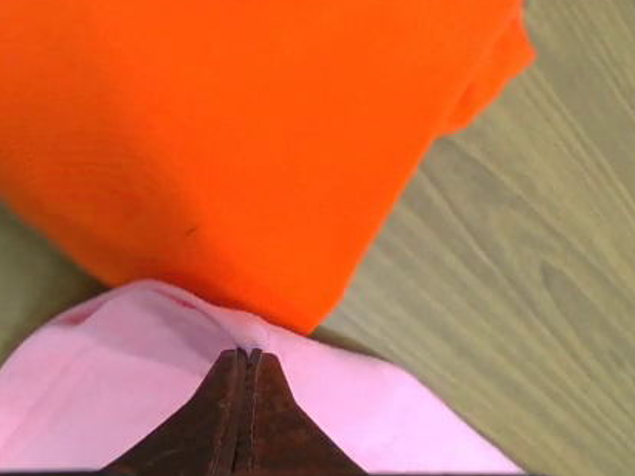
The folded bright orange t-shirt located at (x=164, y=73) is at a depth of 15.7 cm.
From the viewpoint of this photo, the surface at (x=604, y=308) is 30.3 cm away.
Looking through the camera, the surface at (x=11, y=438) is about 18.3 cm away.
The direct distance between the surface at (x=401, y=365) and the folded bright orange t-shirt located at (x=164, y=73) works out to 15.5 cm.
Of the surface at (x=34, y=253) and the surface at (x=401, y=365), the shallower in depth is the surface at (x=34, y=253).
